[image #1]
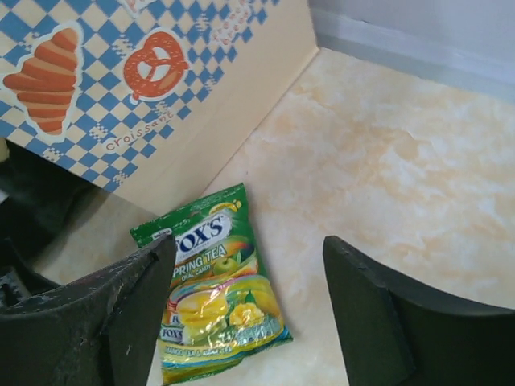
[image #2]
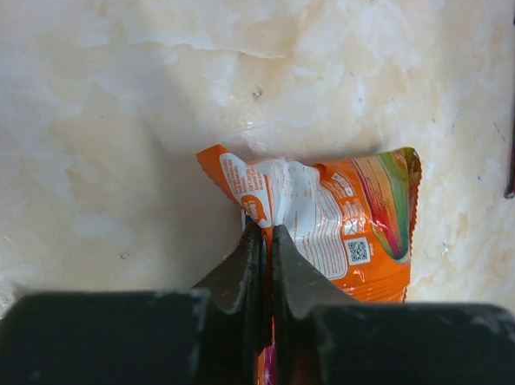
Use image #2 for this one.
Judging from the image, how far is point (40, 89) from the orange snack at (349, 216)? 13.9 cm
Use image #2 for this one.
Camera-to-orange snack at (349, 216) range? 15.8 cm
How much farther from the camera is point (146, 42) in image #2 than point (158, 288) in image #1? 2.0 cm
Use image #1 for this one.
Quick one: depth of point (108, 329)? 8.0 cm
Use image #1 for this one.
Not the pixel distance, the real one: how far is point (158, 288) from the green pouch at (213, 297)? 18.0 cm
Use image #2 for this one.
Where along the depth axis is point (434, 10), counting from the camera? 20.1 cm
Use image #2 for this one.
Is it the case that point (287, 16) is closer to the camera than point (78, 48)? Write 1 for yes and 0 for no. 0
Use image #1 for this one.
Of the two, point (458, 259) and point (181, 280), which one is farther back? point (181, 280)
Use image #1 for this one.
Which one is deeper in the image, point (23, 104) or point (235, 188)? point (235, 188)
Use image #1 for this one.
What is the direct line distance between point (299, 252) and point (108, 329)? 24.5 cm
